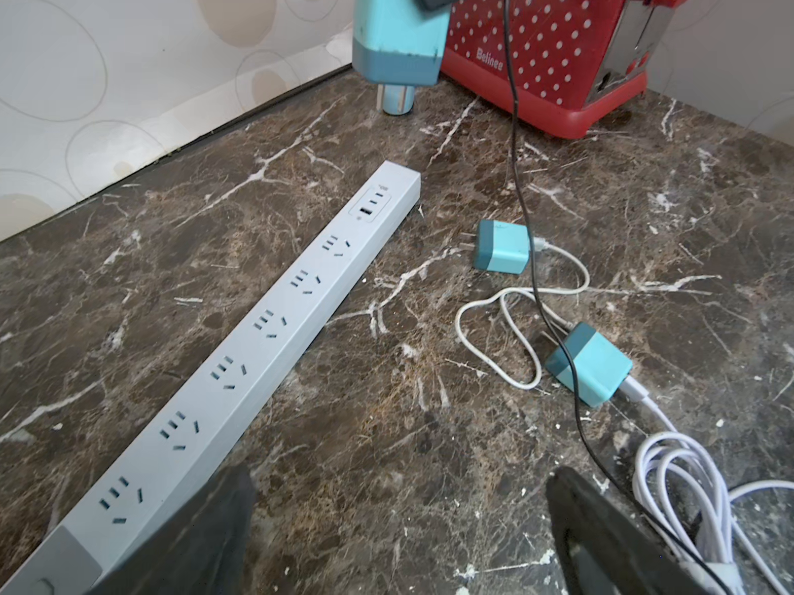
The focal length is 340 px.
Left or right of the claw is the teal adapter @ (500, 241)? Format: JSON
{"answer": "right"}
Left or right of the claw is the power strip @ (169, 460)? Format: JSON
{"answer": "left"}
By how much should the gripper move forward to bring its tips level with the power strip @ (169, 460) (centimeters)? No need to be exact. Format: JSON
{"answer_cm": 8}
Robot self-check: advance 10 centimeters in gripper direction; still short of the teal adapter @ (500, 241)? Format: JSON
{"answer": true}
